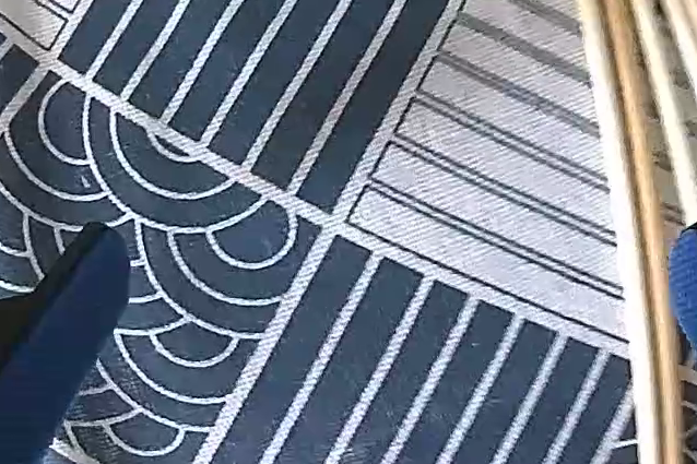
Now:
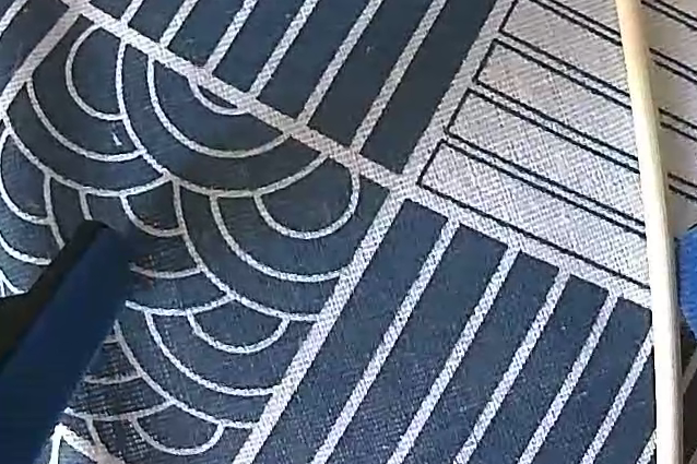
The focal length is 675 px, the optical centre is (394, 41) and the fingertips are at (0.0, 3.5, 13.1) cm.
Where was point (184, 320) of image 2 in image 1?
[148, 339]
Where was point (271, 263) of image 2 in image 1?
[222, 290]
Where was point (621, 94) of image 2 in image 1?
[524, 144]
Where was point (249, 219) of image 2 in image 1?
[202, 252]
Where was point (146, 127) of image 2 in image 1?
[110, 171]
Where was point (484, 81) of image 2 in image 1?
[403, 133]
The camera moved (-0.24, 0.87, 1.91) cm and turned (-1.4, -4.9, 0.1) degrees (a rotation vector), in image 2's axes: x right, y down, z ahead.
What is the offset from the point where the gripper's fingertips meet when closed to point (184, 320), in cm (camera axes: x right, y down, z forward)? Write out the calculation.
Same point in image 1: (148, 339)
Lens distortion: too large to triangulate
Depth by eye ~ 11.1 cm
Right of the camera ~ -3.8 cm
Down from the camera ~ 5.1 cm
From the fingertips = (right, down, depth) - fingertips = (-3.8, 5.1, 11.1) - (0.0, 3.5, 13.1) = (-3.8, 1.6, -2.0) cm
Between the fingers? maybe
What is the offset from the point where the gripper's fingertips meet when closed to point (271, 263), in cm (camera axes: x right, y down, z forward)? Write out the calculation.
Same point in image 1: (222, 290)
Lens distortion: too large to triangulate
Depth by eye ~ 11.4 cm
Right of the camera ~ -2.2 cm
Down from the camera ~ 3.9 cm
From the fingertips = (right, down, depth) - fingertips = (-2.2, 3.9, 11.4) - (0.0, 3.5, 13.1) = (-2.2, 0.4, -1.7) cm
Between the fingers? maybe
